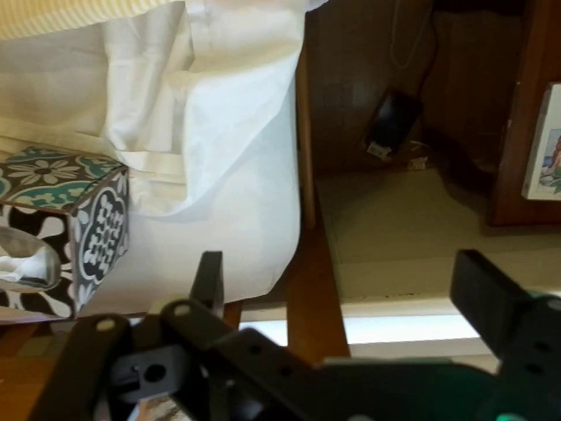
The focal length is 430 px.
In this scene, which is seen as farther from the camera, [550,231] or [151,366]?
[550,231]

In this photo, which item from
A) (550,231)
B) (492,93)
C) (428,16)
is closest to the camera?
(550,231)

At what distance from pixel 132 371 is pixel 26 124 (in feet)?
1.415

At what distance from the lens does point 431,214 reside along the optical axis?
1040mm

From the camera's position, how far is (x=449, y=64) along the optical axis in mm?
1185

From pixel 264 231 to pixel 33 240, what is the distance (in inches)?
9.87

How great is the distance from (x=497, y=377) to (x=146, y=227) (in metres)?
0.456

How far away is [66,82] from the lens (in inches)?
16.95

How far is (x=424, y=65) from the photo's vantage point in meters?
1.187

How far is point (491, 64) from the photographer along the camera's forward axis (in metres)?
1.182

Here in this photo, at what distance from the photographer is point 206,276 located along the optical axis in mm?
133

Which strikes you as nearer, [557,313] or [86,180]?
[557,313]

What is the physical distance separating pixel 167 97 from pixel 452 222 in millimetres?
781

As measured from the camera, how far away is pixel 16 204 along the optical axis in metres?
0.340

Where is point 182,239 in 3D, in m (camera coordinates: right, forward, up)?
(-0.116, 0.502, -0.034)

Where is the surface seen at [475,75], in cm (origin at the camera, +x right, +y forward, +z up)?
(52.7, 119.5, 36.7)

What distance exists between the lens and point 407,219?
1034 mm

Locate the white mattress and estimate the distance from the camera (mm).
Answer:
(246, 245), 518 mm
